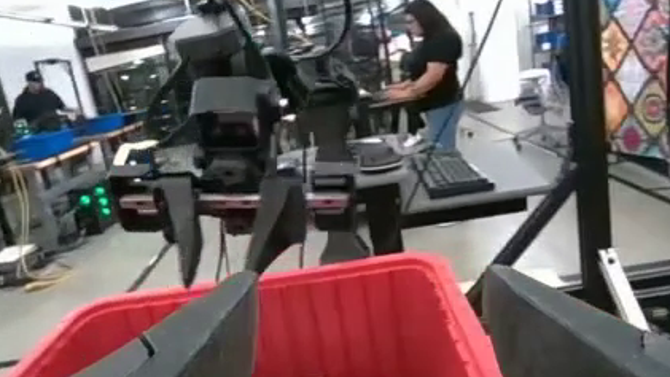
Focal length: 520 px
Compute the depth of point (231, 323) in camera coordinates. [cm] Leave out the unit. 8.3
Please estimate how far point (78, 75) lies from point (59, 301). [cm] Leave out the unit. 303.1
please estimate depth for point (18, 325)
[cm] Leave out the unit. 306.5
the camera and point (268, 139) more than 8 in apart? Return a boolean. true
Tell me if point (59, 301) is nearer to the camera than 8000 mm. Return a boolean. true
